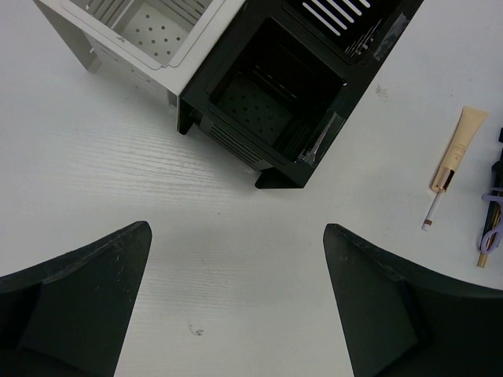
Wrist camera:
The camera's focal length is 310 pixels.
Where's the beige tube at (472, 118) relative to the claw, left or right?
right
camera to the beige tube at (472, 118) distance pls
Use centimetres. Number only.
39.8
